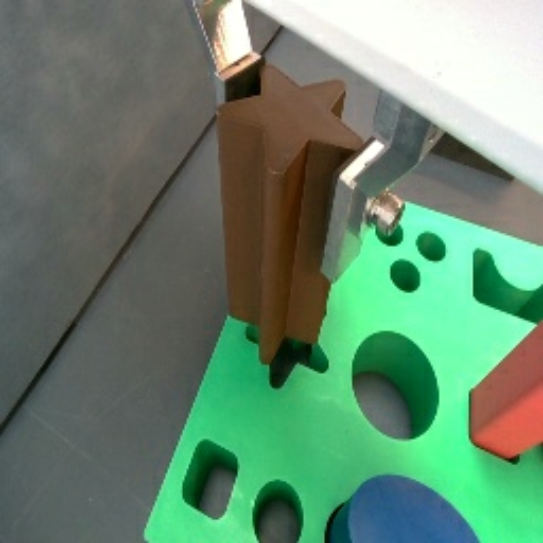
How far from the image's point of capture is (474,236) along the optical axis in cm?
25.2

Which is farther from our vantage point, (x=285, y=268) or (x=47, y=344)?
(x=47, y=344)

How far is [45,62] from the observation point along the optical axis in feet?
0.924

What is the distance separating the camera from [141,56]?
0.340 m

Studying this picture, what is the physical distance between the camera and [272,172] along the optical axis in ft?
0.363

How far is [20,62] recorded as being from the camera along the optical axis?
27.0 centimetres

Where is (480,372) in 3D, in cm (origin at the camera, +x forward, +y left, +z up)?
(20.4, -13.4, -4.6)

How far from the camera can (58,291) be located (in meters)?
0.274

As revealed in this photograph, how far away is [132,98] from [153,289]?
0.491ft

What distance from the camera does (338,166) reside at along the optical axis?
12.0cm

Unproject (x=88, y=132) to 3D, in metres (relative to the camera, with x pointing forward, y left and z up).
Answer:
(0.300, 0.161, 0.097)

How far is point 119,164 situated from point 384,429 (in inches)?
11.37

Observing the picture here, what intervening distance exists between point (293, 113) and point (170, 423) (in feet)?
0.633

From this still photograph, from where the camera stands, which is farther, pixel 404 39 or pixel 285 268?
pixel 285 268

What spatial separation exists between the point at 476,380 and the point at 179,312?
22.2 centimetres

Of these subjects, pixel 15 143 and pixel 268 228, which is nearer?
pixel 268 228

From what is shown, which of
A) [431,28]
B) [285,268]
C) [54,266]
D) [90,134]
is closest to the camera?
[431,28]

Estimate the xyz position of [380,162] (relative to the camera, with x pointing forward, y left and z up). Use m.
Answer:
(0.100, -0.035, 0.025)

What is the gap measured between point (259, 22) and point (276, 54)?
3.9cm

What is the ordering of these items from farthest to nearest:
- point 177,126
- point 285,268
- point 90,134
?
point 177,126
point 90,134
point 285,268

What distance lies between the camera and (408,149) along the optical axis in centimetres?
9.5

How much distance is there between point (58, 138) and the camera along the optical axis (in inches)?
11.15

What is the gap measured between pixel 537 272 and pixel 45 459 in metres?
0.367
